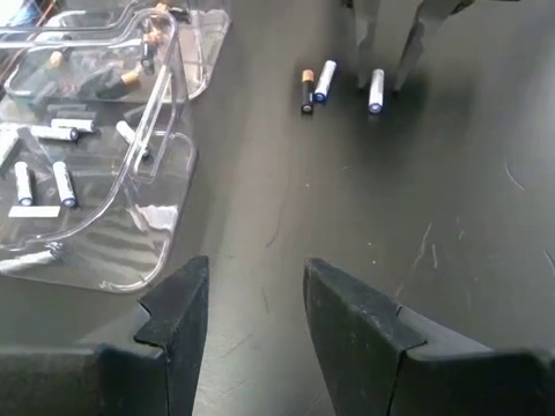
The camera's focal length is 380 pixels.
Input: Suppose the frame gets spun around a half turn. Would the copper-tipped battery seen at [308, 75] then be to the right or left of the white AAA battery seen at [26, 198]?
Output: Left
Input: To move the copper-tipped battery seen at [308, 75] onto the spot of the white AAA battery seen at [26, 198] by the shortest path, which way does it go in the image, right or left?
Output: Left
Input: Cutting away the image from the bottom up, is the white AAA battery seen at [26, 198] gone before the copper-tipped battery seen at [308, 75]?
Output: Yes
